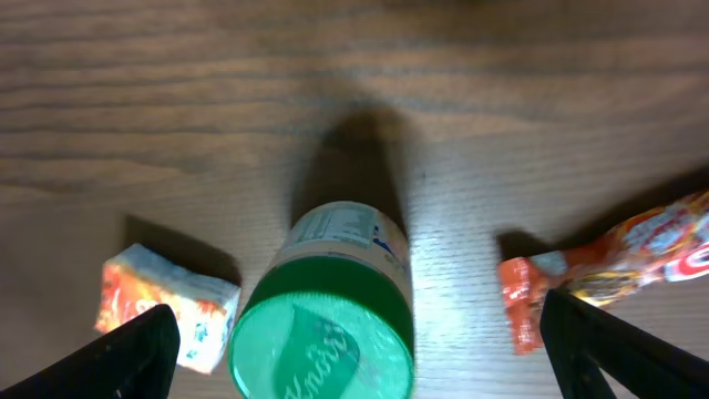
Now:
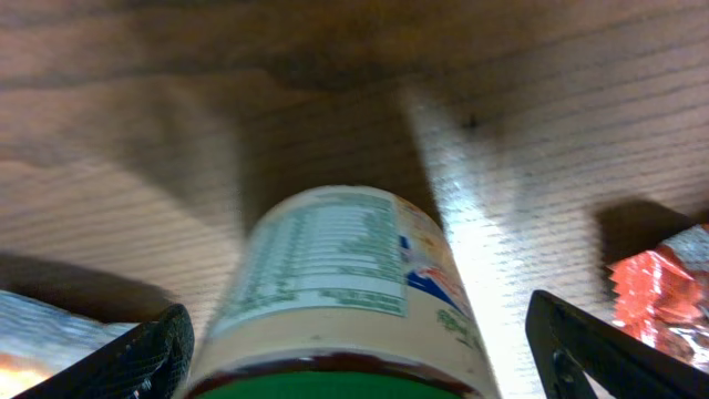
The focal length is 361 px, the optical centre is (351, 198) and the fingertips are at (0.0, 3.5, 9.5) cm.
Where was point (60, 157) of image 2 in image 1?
[198, 169]
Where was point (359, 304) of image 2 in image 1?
[350, 245]
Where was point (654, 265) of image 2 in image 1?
[521, 266]
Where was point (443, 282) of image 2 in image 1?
[392, 248]
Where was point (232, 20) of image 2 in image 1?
[305, 112]
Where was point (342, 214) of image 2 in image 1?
[347, 213]
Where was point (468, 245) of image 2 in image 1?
[421, 248]
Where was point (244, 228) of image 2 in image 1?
[291, 222]
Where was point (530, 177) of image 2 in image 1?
[456, 210]
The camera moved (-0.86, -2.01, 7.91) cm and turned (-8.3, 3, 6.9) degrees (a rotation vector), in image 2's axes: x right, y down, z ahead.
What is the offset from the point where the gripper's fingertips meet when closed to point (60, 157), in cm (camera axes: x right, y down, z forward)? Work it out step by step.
In image 1: (198, 169)
Lens distortion: small
Corrected for the turn = (198, 169) rotated by (8.3, -3, -6.9) degrees = (166, 135)
Disparity in x = 166 - 60 = 106 px
Pixels from centre = 166 - 351 = -185 px
Depth = (focal length * move right - pixels from centre * move ahead) / disparity = (361 * (-0.86) - (-185) * 7.91) / 106 = (-310.46 - (-1463.35)) / 106 = 1152.89 / 106 = 10.9 cm
Right of the camera = (x - centre x) * depth / focal length = (60 - 351) * 10.9 / 361 = -8.8 cm
Down from the camera = (y - centre y) * depth / focal length = (157 - 198) * 10.9 / 361 = -1.2 cm
From the fingertips = (right, down, depth) - fingertips = (-8.8, -1.2, 10.9) - (0.0, 3.5, 9.5) = (-8.8, -4.7, 1.4) cm
Is that point where the fingertips would close? no
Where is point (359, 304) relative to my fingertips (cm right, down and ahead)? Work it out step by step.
In image 1: (350, 245)
Lens distortion: small
Corrected for the turn = (350, 245) rotated by (8.3, -3, -6.9) degrees = (334, 193)
Disparity in y = 193 - 304 = -111 px
Pixels from centre = 193 - 198 = -5 px
Depth = (focal length * move down - pixels from centre * move ahead) / disparity = (361 * (-2.01) - (-5) * 7.91) / (-111) = (-725.61 - (-39.55)) / (-111) = -686.06 / (-111) = 6.2 cm
Right of the camera = (x - centre x) * depth / focal length = (359 - 351) * 6.2 / 361 = 0.1 cm
Down from the camera = (y - centre y) * depth / focal length = (304 - 198) * 6.2 / 361 = 1.8 cm
From the fingertips = (right, down, depth) - fingertips = (0.1, 1.8, 6.2) - (0.0, 3.5, 9.5) = (0.1, -1.7, -3.3) cm
Is that point where the fingertips would close? no
